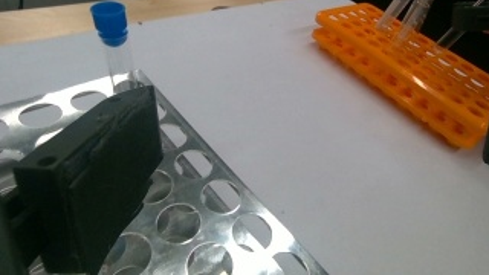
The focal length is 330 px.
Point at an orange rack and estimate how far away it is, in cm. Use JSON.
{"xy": [440, 87], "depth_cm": 36.2}
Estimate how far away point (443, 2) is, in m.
1.072
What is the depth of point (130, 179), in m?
0.077
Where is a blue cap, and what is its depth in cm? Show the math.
Pixel: (107, 11)
Edge pixels: (106, 1), (112, 47)
Size in pixels = √((112 - 106)² + (47 - 1)²) = 46 px
Real size ≈ 2.3 cm
Depth = focal length · real size / size in pixels = 330 · 2.3 / 46 = 16.5 cm
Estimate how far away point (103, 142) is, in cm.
6.7
